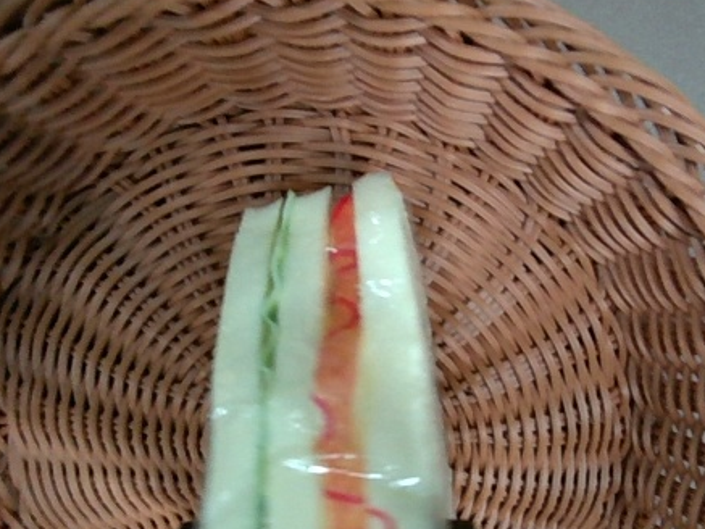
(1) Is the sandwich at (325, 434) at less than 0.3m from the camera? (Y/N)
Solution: Y
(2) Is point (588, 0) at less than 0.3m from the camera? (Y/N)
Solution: Y
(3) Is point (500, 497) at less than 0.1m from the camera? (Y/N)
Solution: N
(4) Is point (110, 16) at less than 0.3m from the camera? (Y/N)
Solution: Y
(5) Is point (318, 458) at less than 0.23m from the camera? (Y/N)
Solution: Y
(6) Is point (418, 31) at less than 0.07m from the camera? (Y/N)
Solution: N
